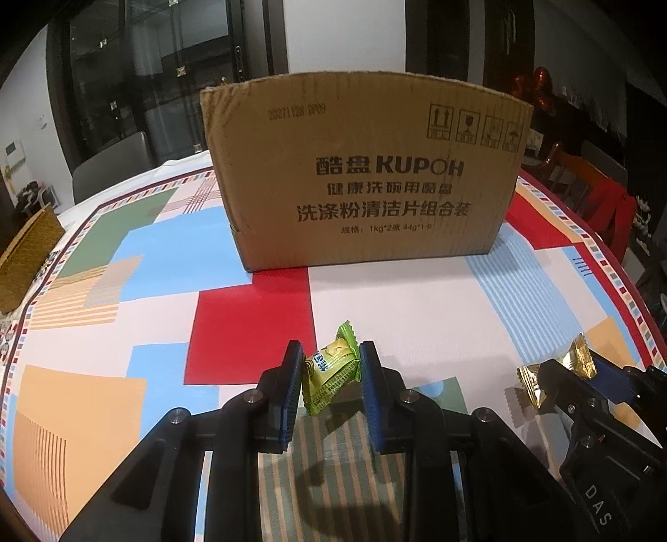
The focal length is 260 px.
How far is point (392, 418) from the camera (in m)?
0.069
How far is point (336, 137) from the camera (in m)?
0.133
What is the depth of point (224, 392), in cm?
14.4
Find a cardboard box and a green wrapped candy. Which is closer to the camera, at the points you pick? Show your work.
Cardboard box: pixel (367, 175), depth: about 15.4 cm
Green wrapped candy: pixel (332, 369), depth: about 10.8 cm
Depths: 10.8 < 15.4
Closer to the camera: green wrapped candy
